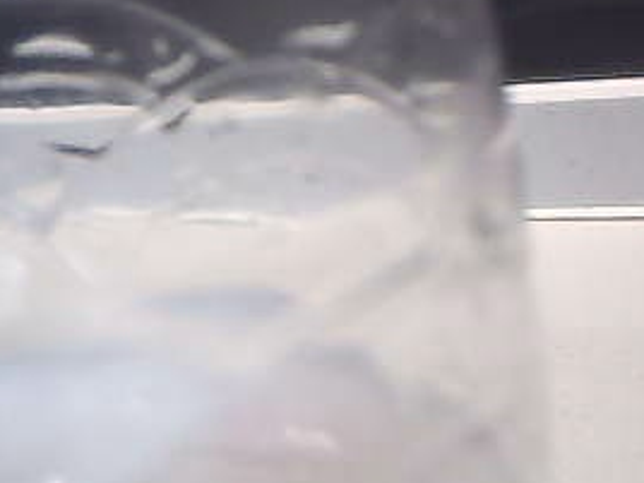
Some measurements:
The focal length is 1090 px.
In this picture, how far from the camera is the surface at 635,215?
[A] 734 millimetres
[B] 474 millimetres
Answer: B
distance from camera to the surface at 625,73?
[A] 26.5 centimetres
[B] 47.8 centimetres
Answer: B
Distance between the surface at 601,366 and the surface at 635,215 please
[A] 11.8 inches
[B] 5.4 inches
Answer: B
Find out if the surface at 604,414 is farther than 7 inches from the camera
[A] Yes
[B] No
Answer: A
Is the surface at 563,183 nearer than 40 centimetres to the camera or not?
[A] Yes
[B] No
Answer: B
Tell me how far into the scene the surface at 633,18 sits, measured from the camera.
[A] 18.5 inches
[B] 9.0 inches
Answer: A
